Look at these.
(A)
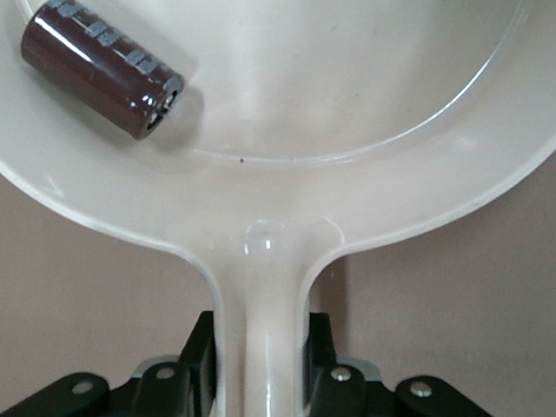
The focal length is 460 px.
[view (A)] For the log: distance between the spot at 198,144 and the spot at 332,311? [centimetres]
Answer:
About 9.4 cm
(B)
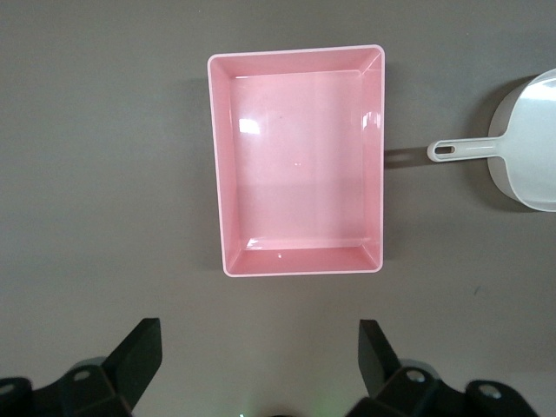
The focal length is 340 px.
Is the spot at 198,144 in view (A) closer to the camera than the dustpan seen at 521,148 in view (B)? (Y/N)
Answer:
Y
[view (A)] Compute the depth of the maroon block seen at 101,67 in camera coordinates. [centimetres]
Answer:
About 15.7 cm
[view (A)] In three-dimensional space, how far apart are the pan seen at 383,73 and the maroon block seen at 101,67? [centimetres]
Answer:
About 10.2 cm
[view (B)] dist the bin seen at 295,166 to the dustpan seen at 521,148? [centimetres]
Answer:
About 38.2 cm
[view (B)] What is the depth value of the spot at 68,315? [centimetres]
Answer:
About 63.7 cm
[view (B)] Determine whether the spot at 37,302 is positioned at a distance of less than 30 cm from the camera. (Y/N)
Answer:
N
